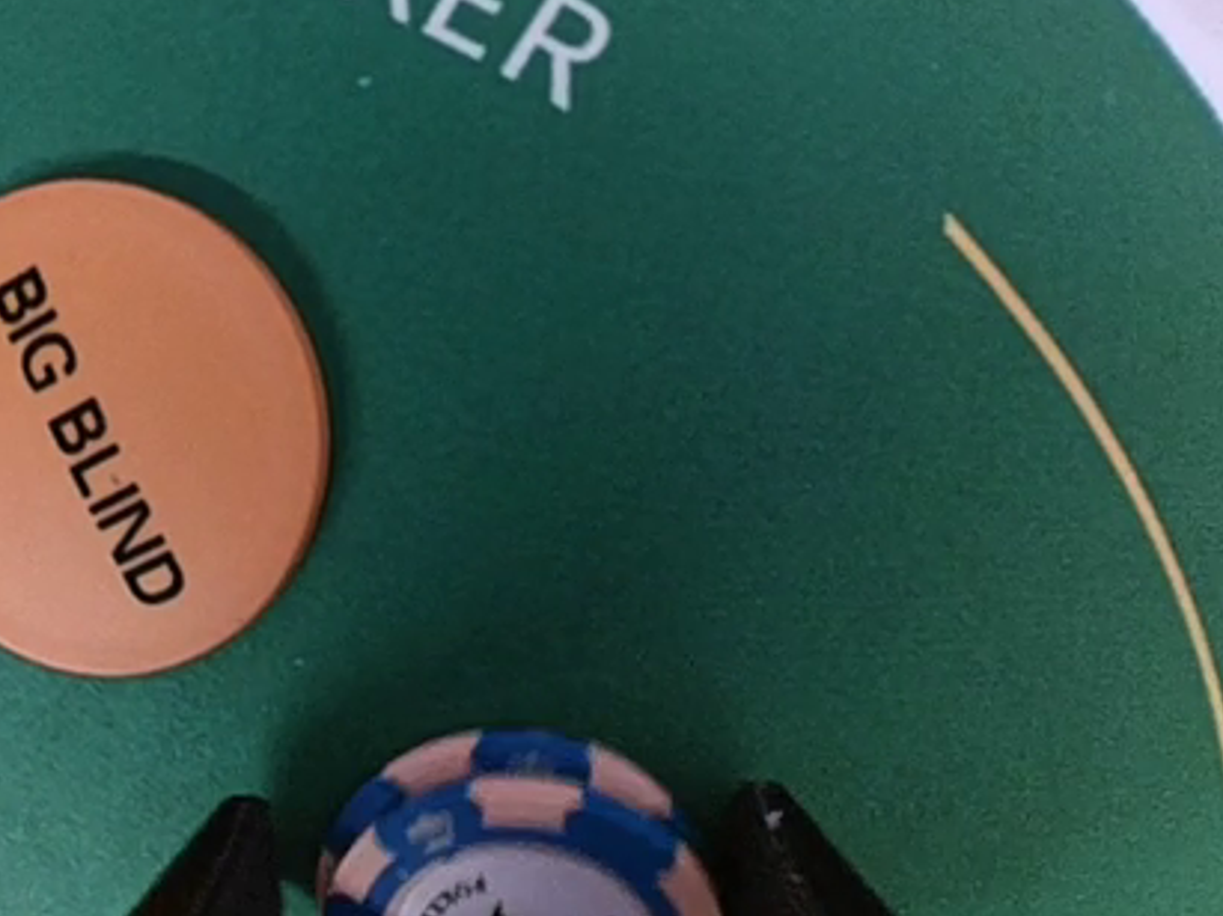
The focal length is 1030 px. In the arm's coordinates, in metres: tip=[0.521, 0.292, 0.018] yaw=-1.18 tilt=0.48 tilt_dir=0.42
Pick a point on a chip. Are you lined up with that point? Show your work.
Chip: pixel (513, 911)
Spot straight below the gripper: (505, 844)
Gap right in the image ≈ 0.000 m
Gap up in the image ≈ -0.004 m
Image right, in the arm's axes = (cos(yaw), sin(yaw)) = (cos(-1.18), sin(-1.18)) = (0.381, -0.925)
Image up, in the arm's axes = (-sin(yaw), cos(yaw)) = (0.925, 0.381)
Move = gap right * image right + gap up * image up = 0.000 * (0.381, -0.925) + (-0.004) * (0.925, 0.381) = (-0.004, -0.002) m
Goal = tip + move = (0.521, 0.292) + (-0.004, -0.002) = (0.517, 0.290) m
Distance to move = sqrt((-0.004)^2 + (-0.002)^2) = 0.004 m
Lined up (within 0.02 m)? 0.004 < 0.02, so yes
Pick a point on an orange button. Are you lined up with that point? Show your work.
Orange button: pixel (96, 400)
Spot straight below the gripper: (505, 844)
Gap right in the image ≈ -0.040 m
Gap up in the image ≈ 0.046 m
Image right, in the arm's axes = (cos(yaw), sin(yaw)) = (cos(-1.18), sin(-1.18)) = (0.381, -0.925)
Image up, in the arm's axes = (-sin(yaw), cos(yaw)) = (0.925, 0.381)
Move = gap right * image right + gap up * image up = -0.040 * (0.381, -0.925) + 0.046 * (0.925, 0.381) = (0.027, 0.055) m
Goal = tip + move = (0.521, 0.292) + (0.027, 0.055) = (0.548, 0.347) m
Distance to move = sqrt(0.027^2 + 0.055^2) = 0.061 m
Lined up (within 0.02 m)? 0.061 >= 0.02, so no
